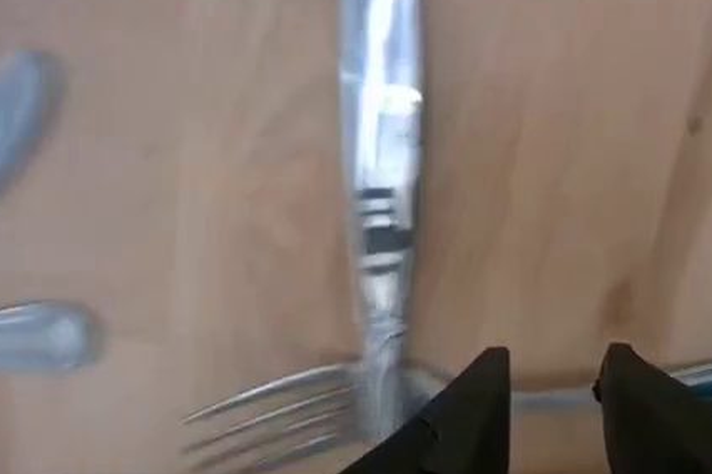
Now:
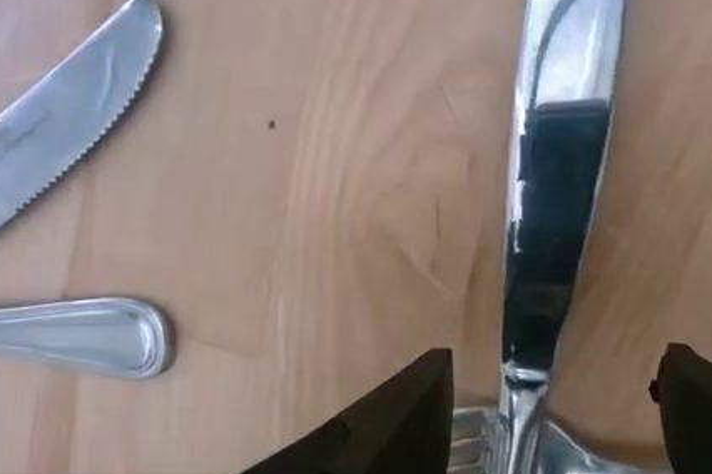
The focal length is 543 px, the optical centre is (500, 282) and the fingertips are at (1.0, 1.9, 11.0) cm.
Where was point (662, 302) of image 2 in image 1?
[486, 261]
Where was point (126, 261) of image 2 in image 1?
[39, 273]
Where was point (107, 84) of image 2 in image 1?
[0, 125]
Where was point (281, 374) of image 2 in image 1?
[189, 351]
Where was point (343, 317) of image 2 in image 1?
[233, 297]
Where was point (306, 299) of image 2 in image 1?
[201, 287]
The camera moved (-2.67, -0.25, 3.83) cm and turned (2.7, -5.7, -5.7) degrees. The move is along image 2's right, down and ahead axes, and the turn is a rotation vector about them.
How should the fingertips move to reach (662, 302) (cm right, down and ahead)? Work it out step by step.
Match in image 1: (486, 261)
Lens distortion: small
Corrected for the turn = (486, 261) rotated by (-2.7, 5.7, 5.7) degrees = (541, 288)
Parallax in x = 541 − 662 = -121 px
Pixels from centre = 541 − 500 = 41 px
Depth = (focal length × move right − pixels from centre × move ahead) ÷ parallax = (543 × (-2.67) − 41 × 3.83) ÷ (-121) = (-1449.81 − 157.03) ÷ (-121) = -1606.84 ÷ (-121) = 13.3 cm
Right of the camera = (x − centre x) × depth ÷ focal length = (662 − 500) × 13.3 ÷ 543 = 4.0 cm
Down from the camera = (y − centre y) × depth ÷ focal length = (302 − 282) × 13.3 ÷ 543 = 0.5 cm
Offset = (right, down, depth) − fingertips = (4.0, 0.5, 13.3) − (1.0, 1.9, 11.0) = (3.0, -1.4, 2.3) cm
Would closing now pinch that exact spot? no
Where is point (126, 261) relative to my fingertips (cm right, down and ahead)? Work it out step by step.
Match in image 1: (39, 273)
Lens distortion: small
Corrected for the turn = (39, 273) rotated by (-2.7, 5.7, 5.7) degrees = (127, 259)
Parallax in y = 259 − 261 = -2 px, too small to triangulate
Depth by eye ≈ 13.6 cm
Right of the camera = (x − centre x) × depth ÷ focal length = (126 − 500) × 13.6 ÷ 543 = -9.4 cm
Down from the camera = (y − centre y) × depth ÷ focal length = (261 − 282) × 13.6 ÷ 543 = -0.5 cm
Offset = (right, down, depth) − fingertips = (-9.4, -0.5, 13.6) − (1.0, 1.9, 11.0) = (-10.4, -2.4, 2.6) cm
Would closing now pinch that exact spot? no
